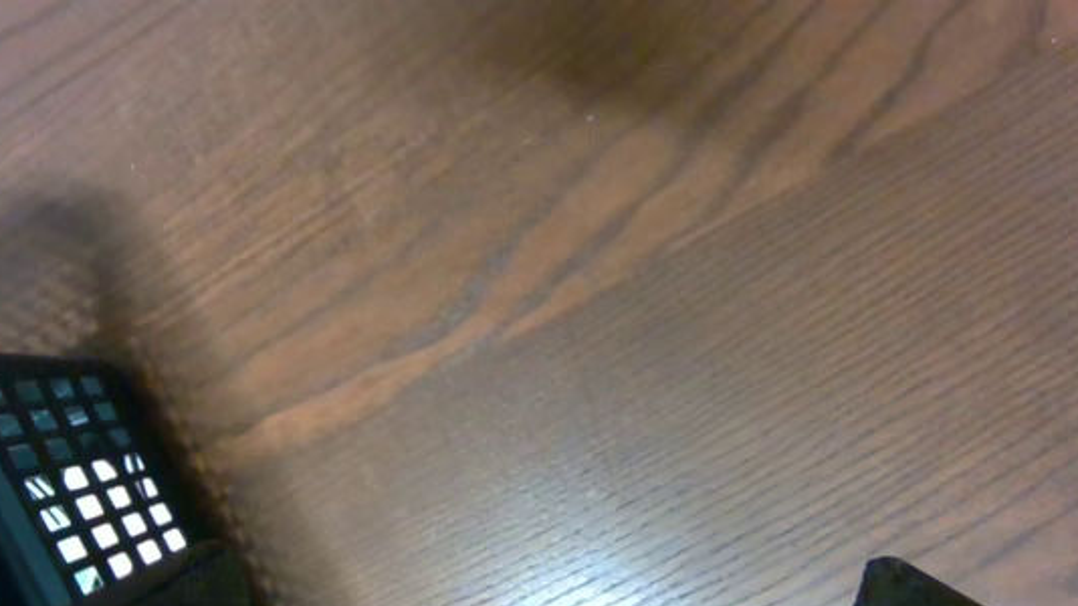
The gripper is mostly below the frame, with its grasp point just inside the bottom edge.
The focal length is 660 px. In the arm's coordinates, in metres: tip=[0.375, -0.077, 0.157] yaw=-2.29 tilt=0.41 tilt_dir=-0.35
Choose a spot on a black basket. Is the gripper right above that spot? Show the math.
Black basket: pixel (51, 506)
Where the gripper would land: (614, 430)
Error right in the picture ≈ -0.188 m
Error up in the picture ≈ -0.021 m
Picture right, in the arm's axes = (cos(yaw), sin(yaw)) = (cos(-2.29), sin(-2.29)) = (-0.659, -0.752)
Picture up, in the arm's axes = (-sin(yaw), cos(yaw)) = (0.752, -0.659)
Move = error right × picture right + error up × picture up = -0.188 × (-0.659, -0.752) + (-0.021) × (0.752, -0.659) = (0.108, 0.155) m
Target = tip + move = (0.375, -0.077) + (0.108, 0.155) = (0.483, 0.078) m
Distance to move = √(0.108² + 0.155²) = 0.189 m
Lined up (within 0.02 m)? 0.189 ≥ 0.02, so no
